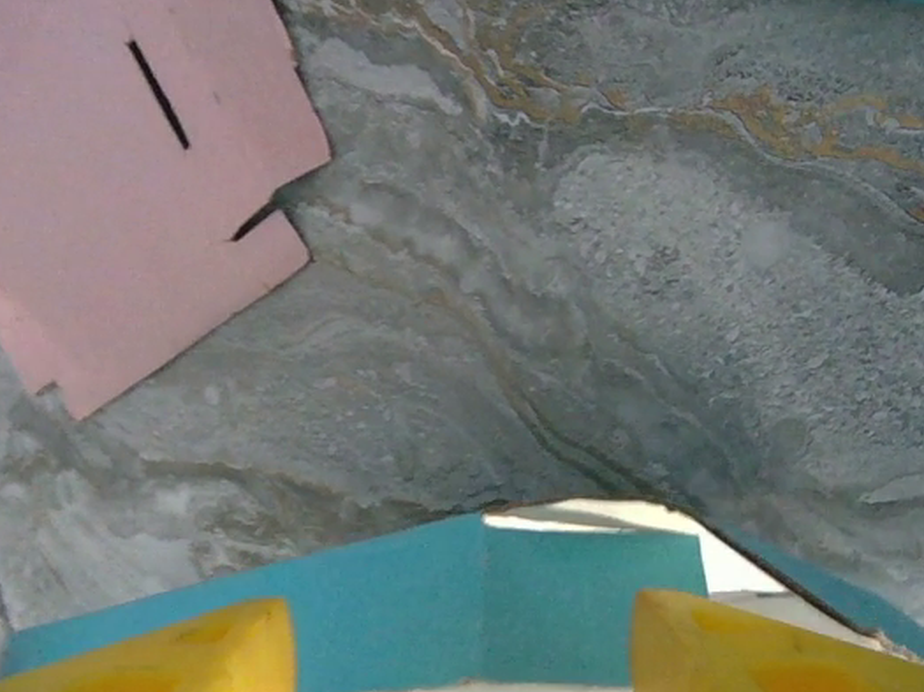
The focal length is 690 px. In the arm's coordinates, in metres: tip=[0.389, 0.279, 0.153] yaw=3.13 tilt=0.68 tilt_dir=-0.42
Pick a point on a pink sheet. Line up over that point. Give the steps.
Pink sheet: pixel (83, 155)
Spot straight below the gripper: (734, 414)
Error right in the picture ≈ -0.291 m
Error up in the picture ≈ 0.095 m
Picture right, in the arm's axes = (cos(yaw), sin(yaw)) = (cos(3.13), sin(3.13)) = (-1.000, 0.012)
Picture up, in the arm's axes = (-sin(yaw), cos(yaw)) = (-0.012, -1.000)
Move = error right × picture right + error up × picture up = -0.291 × (-1.000, 0.012) + 0.095 × (-0.012, -1.000) = (0.290, -0.098) m
New position = tip + move = (0.389, 0.279) + (0.290, -0.098) = (0.679, 0.181) m
Length of the move = √(0.290² + (-0.098)²) = 0.306 m
Lined up before the move (within 0.02 m)? 0.306 ≥ 0.02, so no
